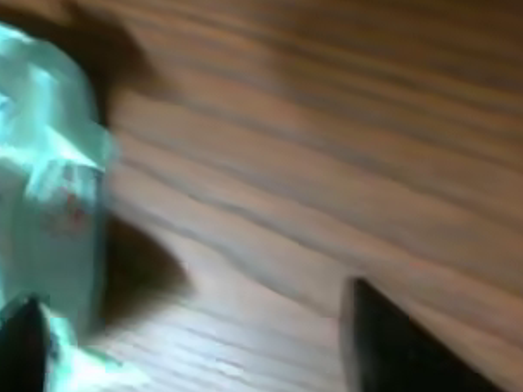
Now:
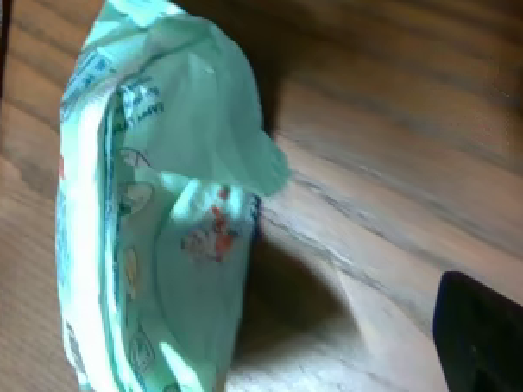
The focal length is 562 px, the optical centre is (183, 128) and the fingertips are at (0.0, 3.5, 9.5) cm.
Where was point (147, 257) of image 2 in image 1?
[8, 235]
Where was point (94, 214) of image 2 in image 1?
out of view
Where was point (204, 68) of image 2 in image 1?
[41, 73]
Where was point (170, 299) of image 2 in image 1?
[32, 270]
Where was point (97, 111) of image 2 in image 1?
out of view
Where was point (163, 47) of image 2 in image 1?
[6, 60]
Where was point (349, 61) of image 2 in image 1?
[166, 71]
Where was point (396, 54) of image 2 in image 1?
[197, 62]
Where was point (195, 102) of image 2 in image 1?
[35, 99]
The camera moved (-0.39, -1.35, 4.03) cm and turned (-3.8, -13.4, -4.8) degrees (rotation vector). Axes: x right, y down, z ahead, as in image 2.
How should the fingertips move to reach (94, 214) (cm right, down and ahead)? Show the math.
Same point in image 1: out of view, so can't triangulate
Depth ≈ 10.5 cm
Right of the camera = (x − centre x) × depth / focal length = (94 − 183) × 10.5 / 562 = -1.7 cm
Down from the camera = (y − centre y) × depth / focal length = (214 − 128) × 10.5 / 562 = 1.6 cm
From the fingertips = (right, down, depth) − fingertips = (-1.7, 1.6, 10.5) − (0.0, 3.5, 9.5) = (-1.7, -1.9, 1.0) cm
Would closing now pinch that exact spot? no
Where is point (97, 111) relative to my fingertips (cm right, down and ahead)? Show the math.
Same point in image 1: out of view, so can't triangulate
Depth ≈ 10.5 cm
Right of the camera = (x − centre x) × depth / focal length = (97 − 183) × 10.5 / 562 = -1.6 cm
Down from the camera = (y − centre y) × depth / focal length = (111 − 128) × 10.5 / 562 = -0.3 cm
From the fingertips = (right, down, depth) − fingertips = (-1.6, -0.3, 10.5) − (0.0, 3.5, 9.5) = (-1.6, -3.8, 1.0) cm
Would closing now pinch that exact spot? no
